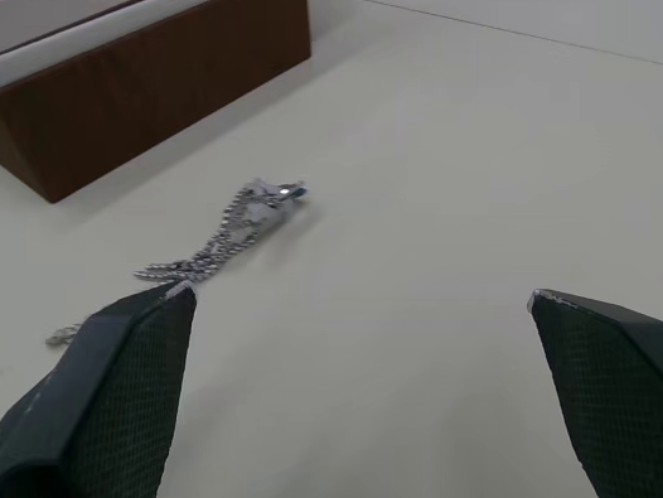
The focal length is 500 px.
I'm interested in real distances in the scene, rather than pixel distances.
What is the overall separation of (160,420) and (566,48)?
29.2 centimetres

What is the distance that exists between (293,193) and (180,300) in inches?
3.71

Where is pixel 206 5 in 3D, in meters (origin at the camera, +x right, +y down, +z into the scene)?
(-0.057, -0.111, 0.224)

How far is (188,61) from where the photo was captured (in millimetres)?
228

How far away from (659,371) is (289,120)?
20.6 centimetres

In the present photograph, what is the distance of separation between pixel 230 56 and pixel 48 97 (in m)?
0.091

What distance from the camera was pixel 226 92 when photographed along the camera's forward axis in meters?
0.253

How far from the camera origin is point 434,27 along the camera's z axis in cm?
31.4

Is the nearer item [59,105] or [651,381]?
[651,381]

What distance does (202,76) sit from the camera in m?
0.238

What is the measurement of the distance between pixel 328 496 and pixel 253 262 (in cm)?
8.6

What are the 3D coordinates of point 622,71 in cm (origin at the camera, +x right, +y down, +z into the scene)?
(15.0, -9.2, 25.5)

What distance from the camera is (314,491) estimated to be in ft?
0.356

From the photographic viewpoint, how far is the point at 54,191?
20.3cm

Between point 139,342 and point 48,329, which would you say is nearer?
point 139,342

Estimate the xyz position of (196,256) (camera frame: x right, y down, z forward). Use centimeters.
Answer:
(-4.8, 0.3, 17.2)

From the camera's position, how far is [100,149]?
0.694 feet

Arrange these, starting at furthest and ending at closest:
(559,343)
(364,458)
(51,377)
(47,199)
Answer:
(47,199)
(364,458)
(559,343)
(51,377)

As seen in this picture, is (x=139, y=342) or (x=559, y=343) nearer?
(x=139, y=342)

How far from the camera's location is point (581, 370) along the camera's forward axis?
83 mm

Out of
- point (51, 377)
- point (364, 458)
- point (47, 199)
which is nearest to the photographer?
point (51, 377)

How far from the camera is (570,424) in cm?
8.7

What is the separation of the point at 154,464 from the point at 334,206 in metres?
0.130
